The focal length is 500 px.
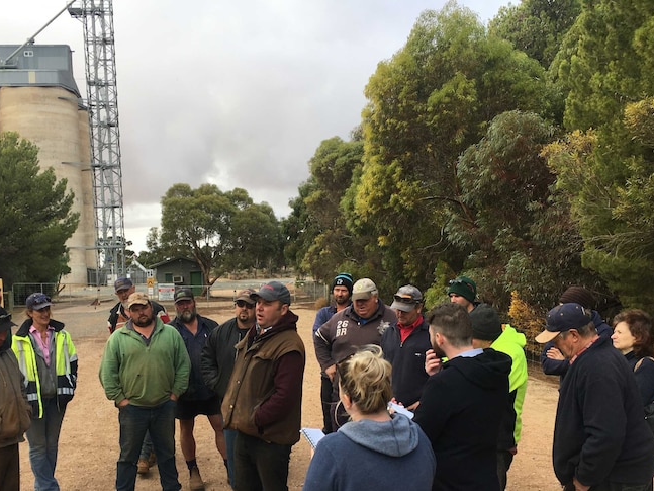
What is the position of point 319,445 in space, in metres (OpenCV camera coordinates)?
(-0.03, 0.70, 1.75)

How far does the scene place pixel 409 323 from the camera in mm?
3664

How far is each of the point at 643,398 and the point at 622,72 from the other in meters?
6.40

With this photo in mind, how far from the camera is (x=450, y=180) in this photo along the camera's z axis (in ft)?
47.4

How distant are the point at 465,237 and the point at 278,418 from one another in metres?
10.6

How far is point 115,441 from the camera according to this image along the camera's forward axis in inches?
238

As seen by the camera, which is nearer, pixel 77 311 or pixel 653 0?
pixel 653 0

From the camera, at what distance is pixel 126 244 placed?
4950cm

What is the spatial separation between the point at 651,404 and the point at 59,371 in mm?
4215

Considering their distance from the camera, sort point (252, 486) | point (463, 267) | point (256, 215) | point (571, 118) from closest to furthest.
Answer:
point (252, 486) < point (571, 118) < point (463, 267) < point (256, 215)

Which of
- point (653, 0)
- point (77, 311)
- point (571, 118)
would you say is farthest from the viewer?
point (77, 311)

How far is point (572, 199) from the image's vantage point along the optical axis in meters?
8.88

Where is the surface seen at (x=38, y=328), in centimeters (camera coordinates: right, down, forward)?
(-242, 70, 401)

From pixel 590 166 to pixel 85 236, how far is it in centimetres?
6020

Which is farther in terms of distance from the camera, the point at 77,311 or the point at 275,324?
the point at 77,311

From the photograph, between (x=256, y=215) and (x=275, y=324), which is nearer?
(x=275, y=324)

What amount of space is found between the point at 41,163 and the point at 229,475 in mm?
56728

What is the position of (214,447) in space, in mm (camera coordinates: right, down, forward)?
(-1309, 2351, 5717)

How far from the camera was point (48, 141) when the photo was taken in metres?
51.8

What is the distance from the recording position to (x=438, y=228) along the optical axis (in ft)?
50.1

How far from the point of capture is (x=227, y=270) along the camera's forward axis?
36.3 m

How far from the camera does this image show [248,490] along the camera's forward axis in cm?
313

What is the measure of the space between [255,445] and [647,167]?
7.12 metres
